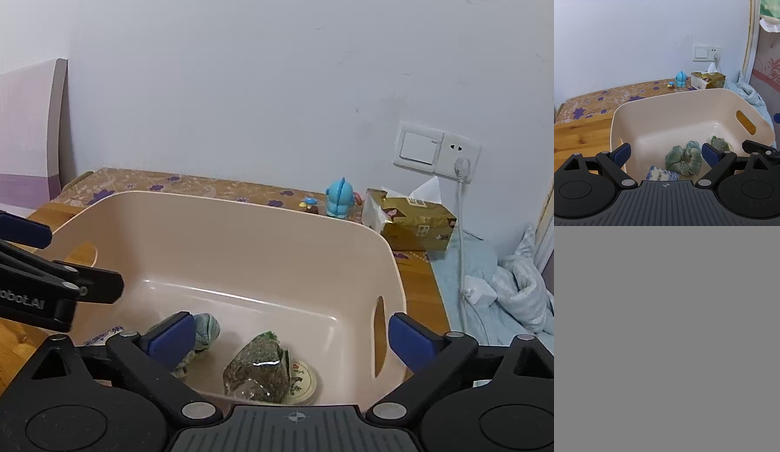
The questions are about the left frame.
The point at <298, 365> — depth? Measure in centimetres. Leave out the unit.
26.7
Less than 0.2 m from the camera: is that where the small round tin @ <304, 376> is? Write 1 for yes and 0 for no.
0
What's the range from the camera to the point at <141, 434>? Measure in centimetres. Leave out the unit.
4.6
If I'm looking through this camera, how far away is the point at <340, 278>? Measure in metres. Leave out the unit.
0.326
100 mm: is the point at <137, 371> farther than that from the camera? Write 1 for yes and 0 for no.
0
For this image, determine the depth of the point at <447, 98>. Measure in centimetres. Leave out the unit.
52.0
